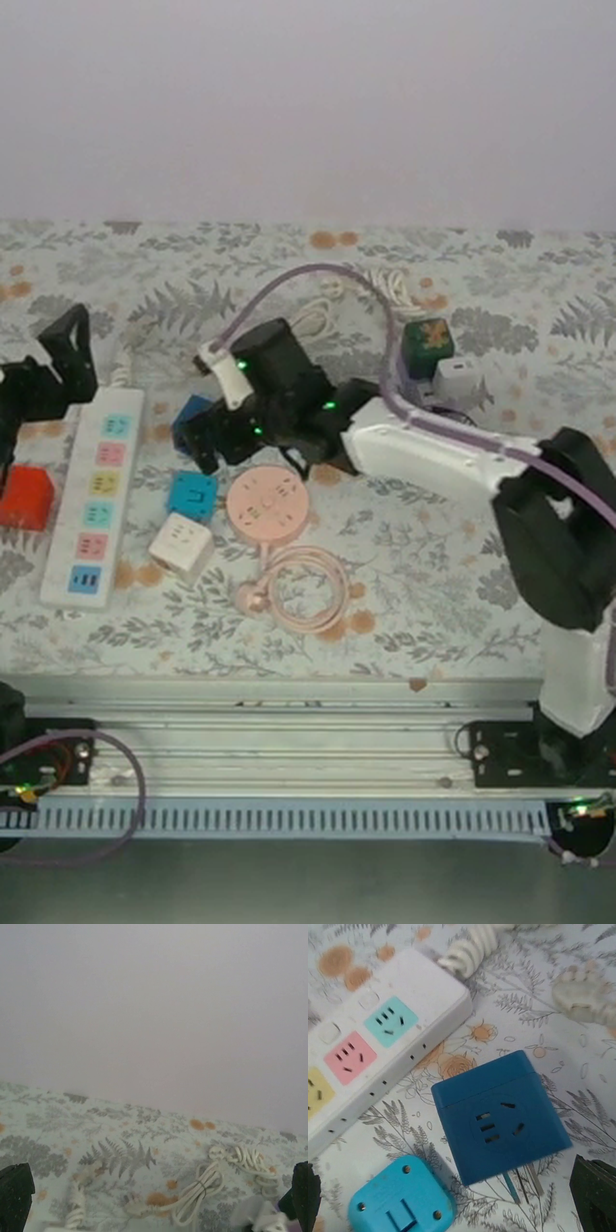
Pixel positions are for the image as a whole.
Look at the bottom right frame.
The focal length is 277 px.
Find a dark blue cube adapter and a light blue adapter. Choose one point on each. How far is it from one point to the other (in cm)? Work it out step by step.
Dark blue cube adapter: pixel (499, 1116), depth: about 14.5 cm
Light blue adapter: pixel (400, 1200), depth: about 18.3 cm
Gap across the image: about 8.4 cm
Depth gap = 18.3 - 14.5 = 3.8 cm
Distance = sqrt(gap across the image^2 + depth gap^2) = sqrt(8.4^2 + 3.8^2) = 9.2 cm
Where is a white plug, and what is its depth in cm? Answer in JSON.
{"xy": [583, 995], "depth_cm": 19.2}
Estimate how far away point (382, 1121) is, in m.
0.22
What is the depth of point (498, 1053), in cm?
22.0
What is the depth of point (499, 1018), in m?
0.23
